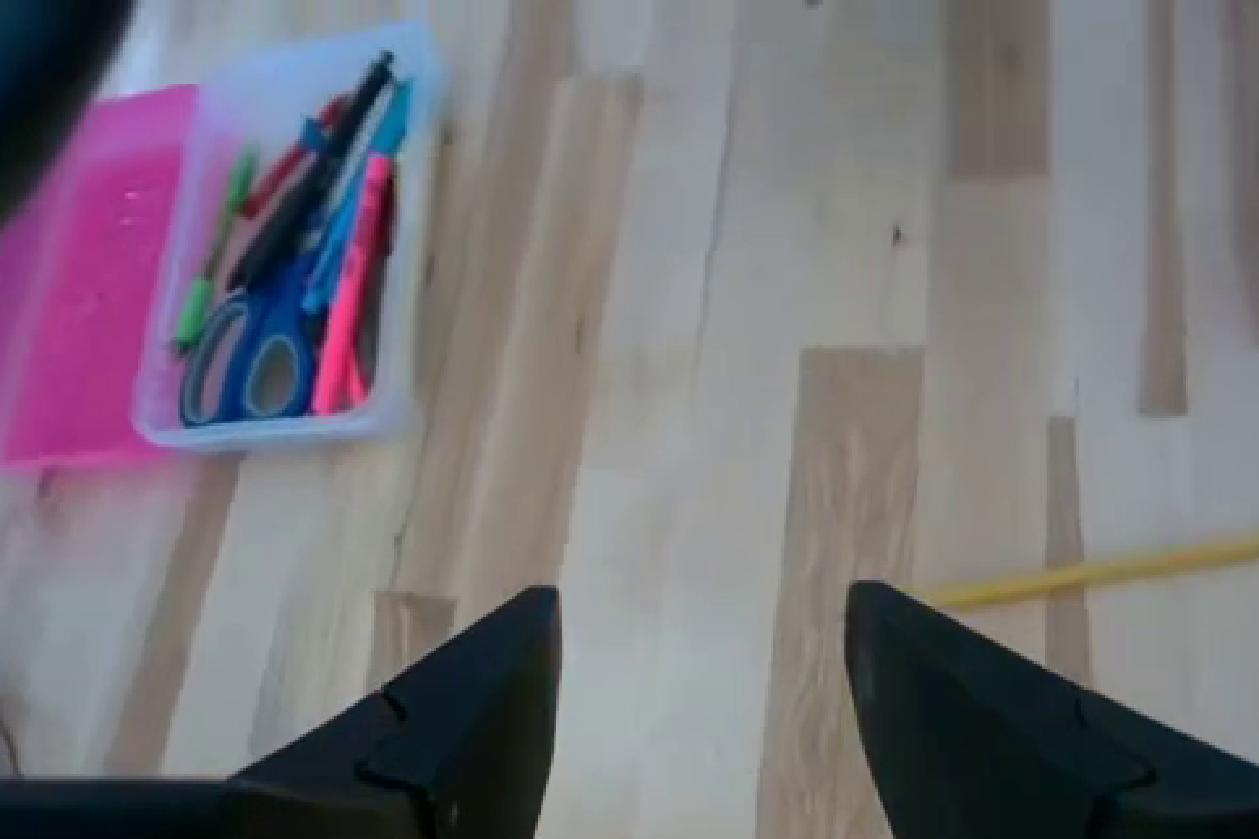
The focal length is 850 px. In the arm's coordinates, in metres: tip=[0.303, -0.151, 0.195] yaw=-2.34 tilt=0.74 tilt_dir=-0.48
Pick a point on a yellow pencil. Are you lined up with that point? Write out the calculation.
Yellow pencil: at (1202, 555)
Going straight down, the gripper lands at: (810, 730)
Error right in the picture ~ 0.132 m
Error up in the picture ~ 0.052 m
Picture right, in the arm's axes = (cos(yaw), sin(yaw)) = (cos(-2.34), sin(-2.34)) = (-0.696, -0.718)
Picture up, in the arm's axes = (-sin(yaw), cos(yaw)) = (0.718, -0.696)
Move = error right * picture right + error up * picture up = 0.132 * (-0.696, -0.718) + 0.052 * (0.718, -0.696) = (-0.055, -0.131) m
New position = tip + move = (0.303, -0.151) + (-0.055, -0.131) = (0.248, -0.282) m
Distance to move = sqrt((-0.055)**2 + (-0.131)**2) = 0.142 m
Lined up (within 0.02 m)? 0.142 >= 0.02, so no
